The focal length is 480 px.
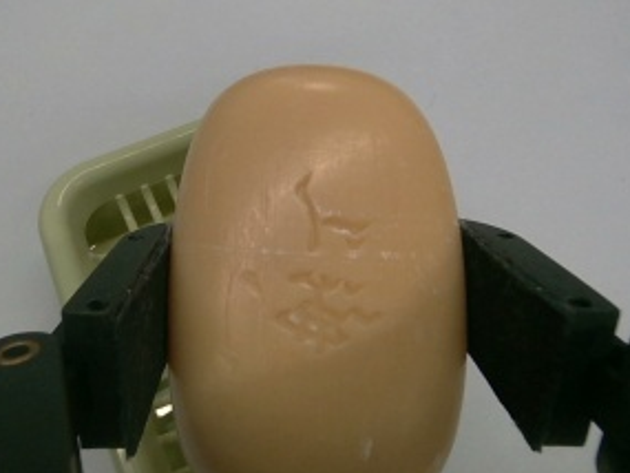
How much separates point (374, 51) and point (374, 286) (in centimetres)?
17.3

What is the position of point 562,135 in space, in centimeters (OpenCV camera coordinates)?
(10.3, -4.2, 21.1)

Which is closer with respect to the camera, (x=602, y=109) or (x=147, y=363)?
(x=147, y=363)

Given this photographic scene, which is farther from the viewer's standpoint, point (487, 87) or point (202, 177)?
point (487, 87)

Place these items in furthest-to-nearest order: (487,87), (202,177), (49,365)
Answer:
(487,87) → (202,177) → (49,365)

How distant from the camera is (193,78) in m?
0.205

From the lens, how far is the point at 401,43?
0.743 ft

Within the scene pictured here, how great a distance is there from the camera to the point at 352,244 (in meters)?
0.079

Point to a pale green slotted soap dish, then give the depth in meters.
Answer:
(111, 200), 0.151 meters

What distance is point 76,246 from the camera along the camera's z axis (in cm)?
13.6

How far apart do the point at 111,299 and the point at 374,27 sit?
0.204m

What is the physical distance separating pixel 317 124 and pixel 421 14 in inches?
7.20

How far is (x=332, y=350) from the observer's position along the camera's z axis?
7.5cm

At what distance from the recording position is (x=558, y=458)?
0.504 ft

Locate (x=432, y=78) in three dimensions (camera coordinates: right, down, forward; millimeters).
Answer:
(51, -70, 219)

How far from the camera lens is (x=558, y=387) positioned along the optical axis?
7.2 centimetres

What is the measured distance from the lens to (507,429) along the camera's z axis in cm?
15.6
